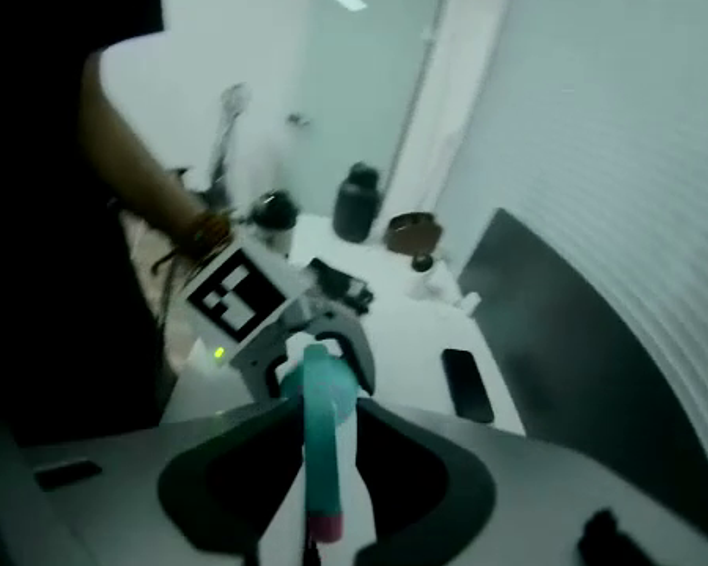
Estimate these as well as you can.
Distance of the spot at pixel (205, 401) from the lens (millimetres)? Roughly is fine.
260 mm
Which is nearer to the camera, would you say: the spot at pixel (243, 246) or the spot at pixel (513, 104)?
the spot at pixel (243, 246)
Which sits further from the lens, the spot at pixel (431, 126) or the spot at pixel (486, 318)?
the spot at pixel (431, 126)
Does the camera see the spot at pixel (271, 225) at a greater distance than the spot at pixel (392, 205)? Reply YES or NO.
NO
